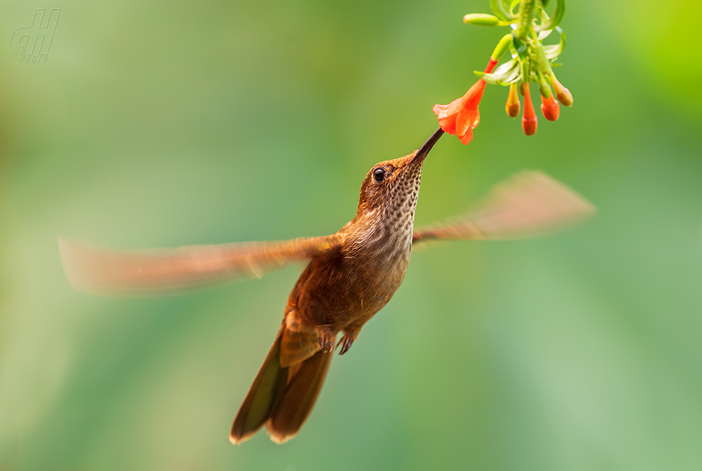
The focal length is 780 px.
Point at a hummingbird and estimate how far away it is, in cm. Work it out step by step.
Pixel: (324, 276)
Opposite edges: (77, 287), (583, 199)
Size in the image = √((583 − 77)² + (287 − 199)²) = 514 px
True size ≈ 14.0 cm
Depth = focal length × true size ÷ size in the image = 780 × 14.0 ÷ 514 = 21.2 cm
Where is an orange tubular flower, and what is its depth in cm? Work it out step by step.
Pixel: (463, 110)
Opposite edges: (448, 133), (495, 60)
Size in the image = √((495 − 448)² + (133 − 60)²) = 87 px
True size ≈ 2.1 cm
Depth = focal length × true size ÷ size in the image = 780 × 2.1 ÷ 87 = 18.8 cm
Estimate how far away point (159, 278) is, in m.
0.17
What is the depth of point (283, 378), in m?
0.25
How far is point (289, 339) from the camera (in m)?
0.24
